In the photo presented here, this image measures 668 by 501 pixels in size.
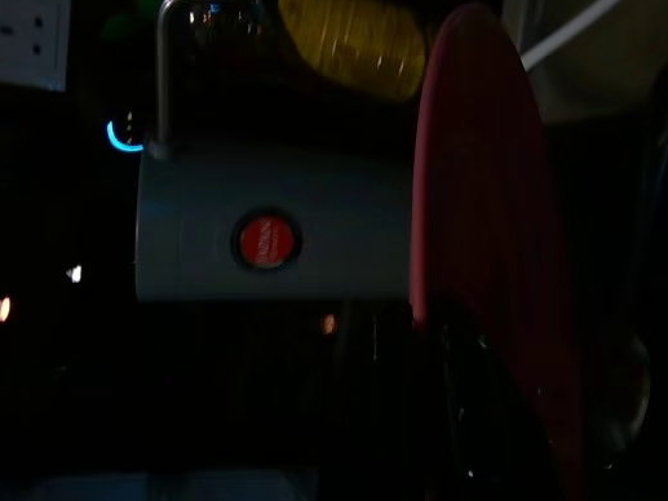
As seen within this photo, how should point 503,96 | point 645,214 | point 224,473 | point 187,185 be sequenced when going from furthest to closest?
point 224,473
point 187,185
point 645,214
point 503,96

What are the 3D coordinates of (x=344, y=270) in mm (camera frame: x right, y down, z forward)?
(8, 14, 383)

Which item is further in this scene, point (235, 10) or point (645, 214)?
point (235, 10)

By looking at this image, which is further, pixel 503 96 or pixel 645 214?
pixel 645 214

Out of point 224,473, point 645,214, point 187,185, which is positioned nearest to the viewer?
point 645,214

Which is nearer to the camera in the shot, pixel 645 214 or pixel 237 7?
pixel 645 214

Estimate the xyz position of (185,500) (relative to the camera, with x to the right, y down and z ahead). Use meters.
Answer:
(-0.111, 0.188, 0.400)

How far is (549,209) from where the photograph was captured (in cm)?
21.9

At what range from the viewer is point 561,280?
22.0 cm

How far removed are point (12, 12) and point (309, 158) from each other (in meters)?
0.304

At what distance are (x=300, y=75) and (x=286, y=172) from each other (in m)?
0.122

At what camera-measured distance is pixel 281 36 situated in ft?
1.328

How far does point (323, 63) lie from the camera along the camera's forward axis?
42.3 cm

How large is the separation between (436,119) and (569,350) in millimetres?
151

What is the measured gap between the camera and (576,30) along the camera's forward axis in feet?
1.209

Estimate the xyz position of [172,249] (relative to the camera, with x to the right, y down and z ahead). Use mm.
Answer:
(-105, -1, 346)

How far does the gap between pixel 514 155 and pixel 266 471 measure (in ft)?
1.173

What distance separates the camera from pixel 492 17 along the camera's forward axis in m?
0.167

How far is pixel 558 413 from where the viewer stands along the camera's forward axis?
205 millimetres

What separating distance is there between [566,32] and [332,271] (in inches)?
9.69

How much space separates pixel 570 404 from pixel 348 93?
330 mm

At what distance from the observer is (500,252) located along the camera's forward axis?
0.181 metres

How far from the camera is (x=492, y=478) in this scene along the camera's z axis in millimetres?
66
